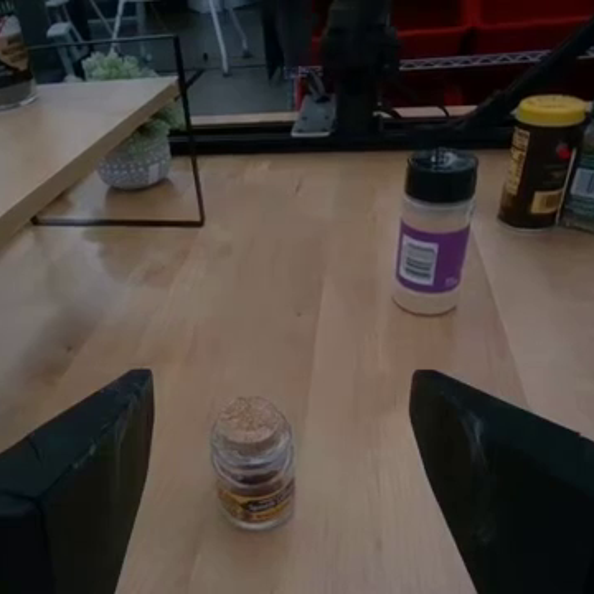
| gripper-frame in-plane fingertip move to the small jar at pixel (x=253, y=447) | 0.1 in to the left, 3.4 in down |
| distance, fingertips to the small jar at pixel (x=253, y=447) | 5.4 in |
